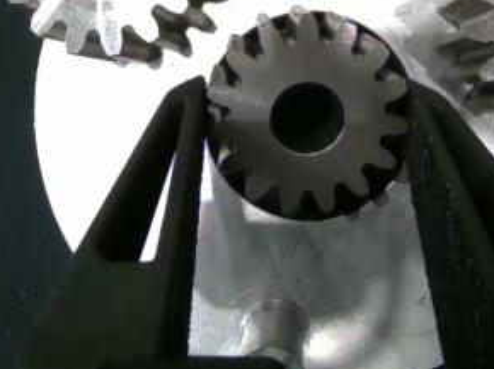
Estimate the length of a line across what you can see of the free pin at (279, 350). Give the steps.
True span: about 1.4 cm
Endpoints: (240, 349), (303, 351)
Span in the image = sqrt((303 - 240)^2 + (351 - 349)^2) = 63 px
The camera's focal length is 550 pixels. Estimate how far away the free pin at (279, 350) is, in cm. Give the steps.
Depth = focal length * true span / span in the image = 550 * 1.4 / 63 = 12.2 cm
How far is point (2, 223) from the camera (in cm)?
14.7
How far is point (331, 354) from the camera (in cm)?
13.5
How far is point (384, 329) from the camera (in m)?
0.133
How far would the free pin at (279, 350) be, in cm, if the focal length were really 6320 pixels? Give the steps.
Depth = focal length * true span / span in the image = 6320 * 1.4 / 63 = 140.4 cm
